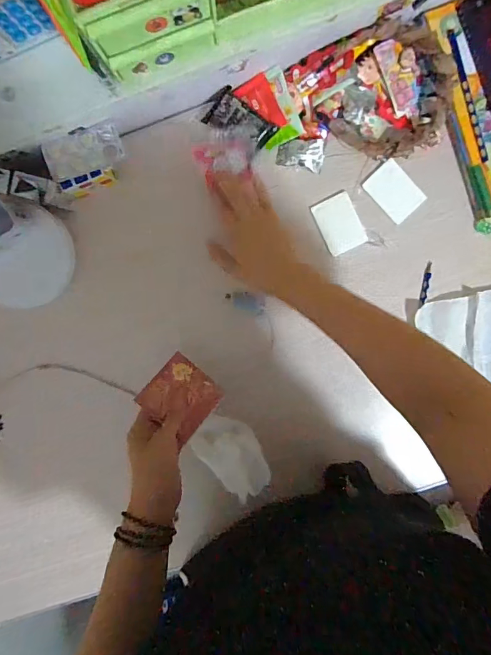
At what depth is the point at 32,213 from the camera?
1.680ft

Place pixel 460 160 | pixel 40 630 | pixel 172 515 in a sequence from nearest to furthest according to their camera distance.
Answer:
pixel 172 515, pixel 460 160, pixel 40 630

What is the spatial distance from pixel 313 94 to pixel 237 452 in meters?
0.476

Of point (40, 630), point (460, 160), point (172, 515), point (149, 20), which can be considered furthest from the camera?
point (40, 630)

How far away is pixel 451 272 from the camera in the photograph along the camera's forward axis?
55.1 cm

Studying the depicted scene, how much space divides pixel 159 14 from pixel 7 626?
0.956 meters

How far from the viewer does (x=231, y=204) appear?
0.476 m

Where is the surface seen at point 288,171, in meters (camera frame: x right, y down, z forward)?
(0.056, -0.202, 0.526)

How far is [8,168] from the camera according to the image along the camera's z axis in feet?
1.521

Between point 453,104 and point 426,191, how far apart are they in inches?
4.08

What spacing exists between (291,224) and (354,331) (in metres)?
0.196

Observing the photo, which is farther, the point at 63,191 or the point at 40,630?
the point at 40,630

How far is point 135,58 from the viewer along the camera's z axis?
36.8 centimetres

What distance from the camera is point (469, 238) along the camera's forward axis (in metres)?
0.538

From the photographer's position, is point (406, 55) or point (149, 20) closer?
point (149, 20)

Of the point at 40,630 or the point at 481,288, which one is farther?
the point at 40,630

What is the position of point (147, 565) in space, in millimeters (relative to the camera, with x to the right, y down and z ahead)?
(-98, 238, 424)

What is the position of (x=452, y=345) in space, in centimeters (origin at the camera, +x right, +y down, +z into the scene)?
(28.6, 2.4, 56.9)

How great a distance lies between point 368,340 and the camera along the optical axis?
406mm

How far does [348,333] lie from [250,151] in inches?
10.34

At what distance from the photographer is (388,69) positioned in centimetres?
48.4

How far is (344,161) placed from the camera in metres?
0.521

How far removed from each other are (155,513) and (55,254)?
1.145ft
